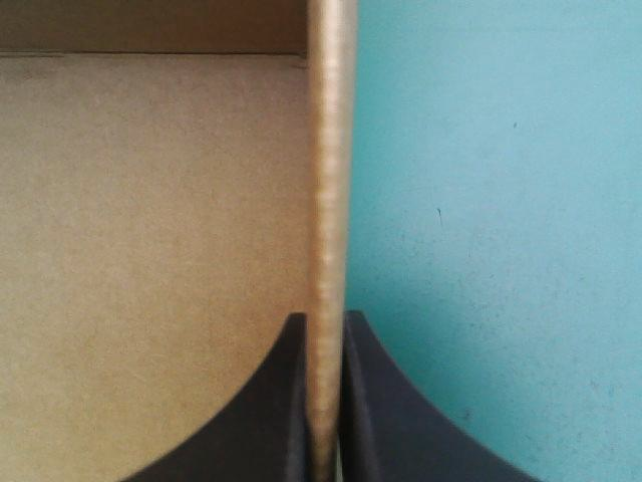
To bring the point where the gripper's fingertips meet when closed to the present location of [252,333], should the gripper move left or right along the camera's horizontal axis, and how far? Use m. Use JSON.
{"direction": "left", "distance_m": 0.026}

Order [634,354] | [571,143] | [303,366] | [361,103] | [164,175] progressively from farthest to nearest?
[361,103]
[571,143]
[634,354]
[164,175]
[303,366]

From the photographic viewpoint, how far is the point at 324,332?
8.1cm

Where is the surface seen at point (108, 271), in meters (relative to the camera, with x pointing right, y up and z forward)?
(-0.076, -0.019, 0.179)

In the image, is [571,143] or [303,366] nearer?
[303,366]

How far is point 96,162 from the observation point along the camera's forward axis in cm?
17.4

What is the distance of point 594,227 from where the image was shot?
352 millimetres

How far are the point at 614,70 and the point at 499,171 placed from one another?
0.378ft

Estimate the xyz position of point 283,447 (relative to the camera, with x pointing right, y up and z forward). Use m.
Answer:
(-0.005, -0.031, 0.067)

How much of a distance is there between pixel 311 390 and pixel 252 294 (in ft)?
0.320

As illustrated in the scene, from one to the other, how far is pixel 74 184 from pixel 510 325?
292 mm

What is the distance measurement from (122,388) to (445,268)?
253 millimetres

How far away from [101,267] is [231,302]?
48mm

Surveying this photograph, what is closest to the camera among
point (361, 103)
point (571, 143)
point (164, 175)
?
point (164, 175)

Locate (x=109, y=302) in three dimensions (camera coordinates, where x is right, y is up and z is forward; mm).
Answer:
(-76, -31, 180)

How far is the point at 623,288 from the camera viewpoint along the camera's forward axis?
335 millimetres

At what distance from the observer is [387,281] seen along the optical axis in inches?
15.04

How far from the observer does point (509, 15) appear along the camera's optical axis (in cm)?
42.2

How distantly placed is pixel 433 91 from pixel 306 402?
379 millimetres

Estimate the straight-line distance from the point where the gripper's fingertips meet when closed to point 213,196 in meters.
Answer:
0.076

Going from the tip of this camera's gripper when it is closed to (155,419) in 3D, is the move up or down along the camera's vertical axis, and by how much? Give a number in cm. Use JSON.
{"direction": "down", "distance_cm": 4.2}

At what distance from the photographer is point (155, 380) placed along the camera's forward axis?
18.2 centimetres

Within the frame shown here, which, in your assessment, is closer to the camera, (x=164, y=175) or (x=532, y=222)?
(x=164, y=175)

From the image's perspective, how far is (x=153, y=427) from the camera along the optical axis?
0.184 meters

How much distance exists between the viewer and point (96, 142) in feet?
0.569

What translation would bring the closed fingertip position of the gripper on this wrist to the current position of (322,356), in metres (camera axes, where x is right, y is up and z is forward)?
(-0.001, 0.009, -0.041)

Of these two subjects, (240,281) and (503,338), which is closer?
(240,281)
